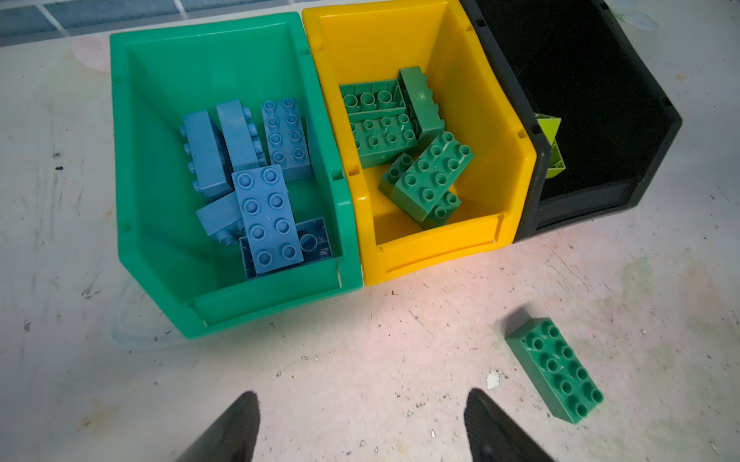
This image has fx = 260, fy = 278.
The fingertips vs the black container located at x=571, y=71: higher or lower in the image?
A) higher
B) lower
B)
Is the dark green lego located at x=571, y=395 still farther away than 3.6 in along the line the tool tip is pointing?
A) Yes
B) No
B)
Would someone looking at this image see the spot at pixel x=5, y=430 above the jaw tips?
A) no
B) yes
A)
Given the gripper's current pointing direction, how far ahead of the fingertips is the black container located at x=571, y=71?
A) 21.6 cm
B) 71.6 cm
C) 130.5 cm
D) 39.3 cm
A)
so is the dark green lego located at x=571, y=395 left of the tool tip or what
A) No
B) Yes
A)
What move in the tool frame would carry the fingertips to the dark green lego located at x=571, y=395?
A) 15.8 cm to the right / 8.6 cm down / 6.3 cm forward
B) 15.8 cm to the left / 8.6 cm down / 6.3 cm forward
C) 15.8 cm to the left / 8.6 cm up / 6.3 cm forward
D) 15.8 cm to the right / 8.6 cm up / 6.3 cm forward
A)
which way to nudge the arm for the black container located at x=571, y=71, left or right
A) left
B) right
B)
